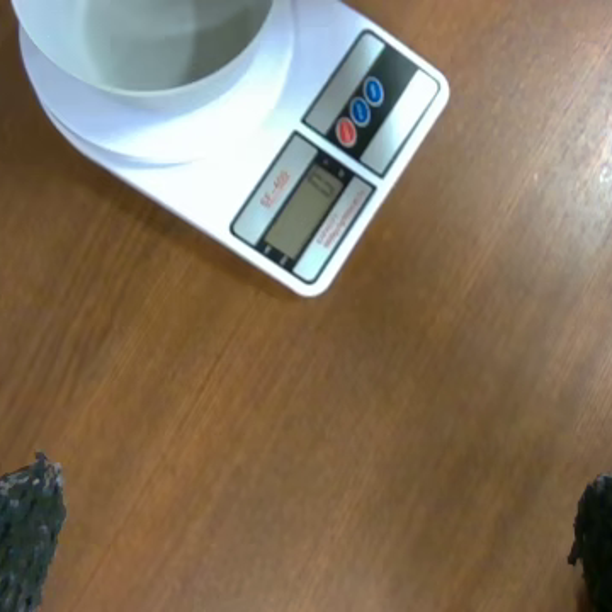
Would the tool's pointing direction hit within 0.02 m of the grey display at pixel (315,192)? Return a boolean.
True
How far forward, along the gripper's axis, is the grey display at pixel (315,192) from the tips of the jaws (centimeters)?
About 23.3 cm.
